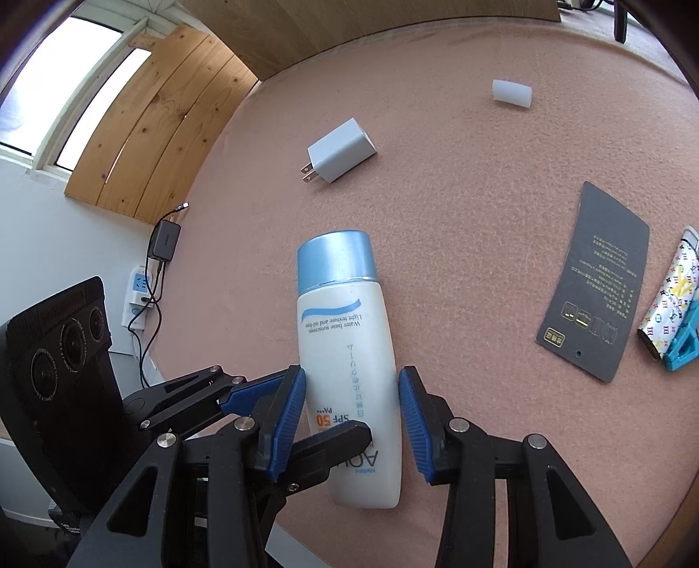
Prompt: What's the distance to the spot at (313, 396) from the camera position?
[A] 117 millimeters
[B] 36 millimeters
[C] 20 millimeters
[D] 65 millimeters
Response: A

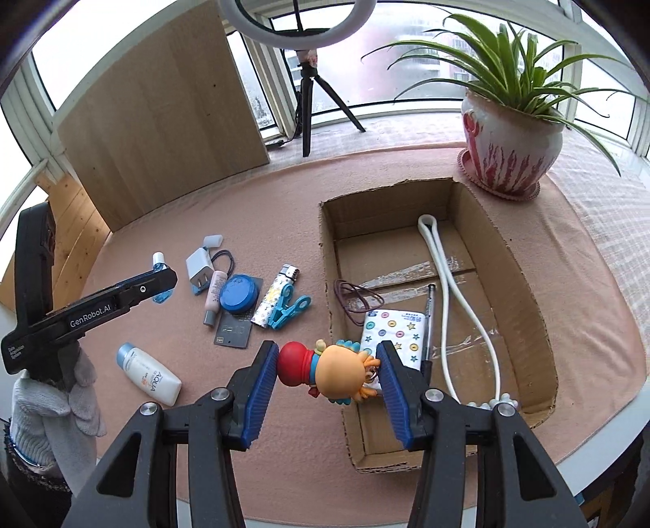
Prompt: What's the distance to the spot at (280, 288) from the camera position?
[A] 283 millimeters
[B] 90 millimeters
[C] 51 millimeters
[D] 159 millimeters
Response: A

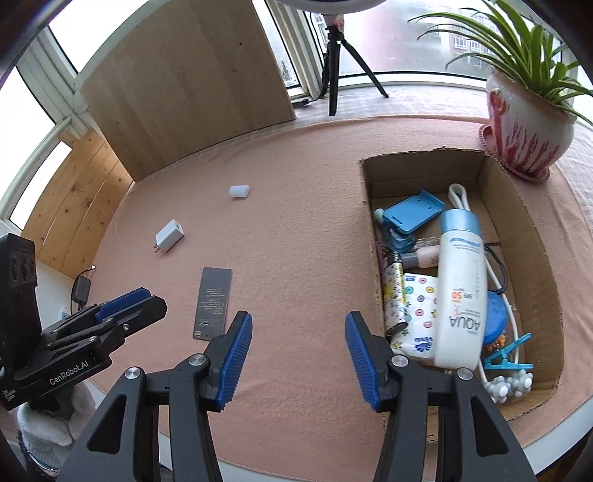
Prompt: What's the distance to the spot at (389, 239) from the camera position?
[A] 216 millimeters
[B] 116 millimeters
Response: A

